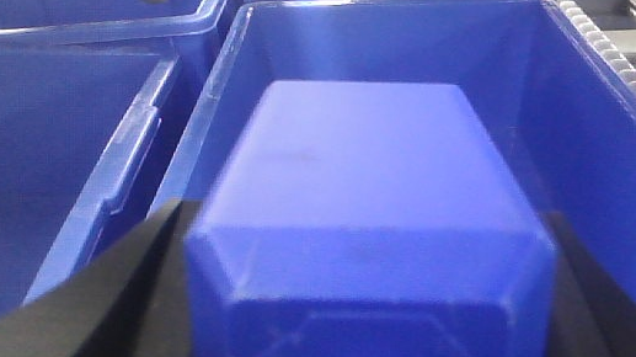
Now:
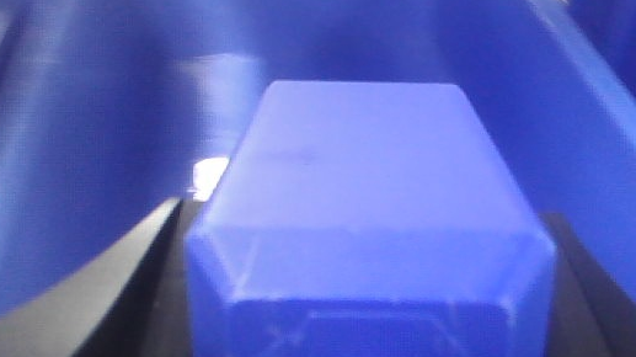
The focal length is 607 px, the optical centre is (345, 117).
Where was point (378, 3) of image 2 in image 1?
[470, 94]
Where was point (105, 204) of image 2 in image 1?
hidden
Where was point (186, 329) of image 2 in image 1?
on the gripper
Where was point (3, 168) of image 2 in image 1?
[177, 166]
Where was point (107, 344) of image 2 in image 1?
on the gripper
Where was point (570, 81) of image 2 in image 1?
out of view
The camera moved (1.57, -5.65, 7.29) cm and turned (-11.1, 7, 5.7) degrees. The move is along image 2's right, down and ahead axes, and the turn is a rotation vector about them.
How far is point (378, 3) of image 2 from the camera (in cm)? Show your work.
Same point in image 1: (470, 94)
Lens distortion: small
Without the rotation = (470, 94) rotated by (11.1, -7, -5.7) degrees = (388, -34)
Disparity in y = -34 − 3 = -37 px
Pixels from centre = -34 − 117 = -151 px
Depth = (focal length × move down − pixels from centre × move ahead) ÷ disparity = (607 × (-5.65) − (-151) × 7.29) ÷ (-37) = (-3429.55 − (-1100.79)) ÷ (-37) = -2328.76 ÷ (-37) = 62.9 cm
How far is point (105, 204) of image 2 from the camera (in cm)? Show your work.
Same point in image 1: hidden, so can't triangulate
Depth by eye ≈ 42.2 cm
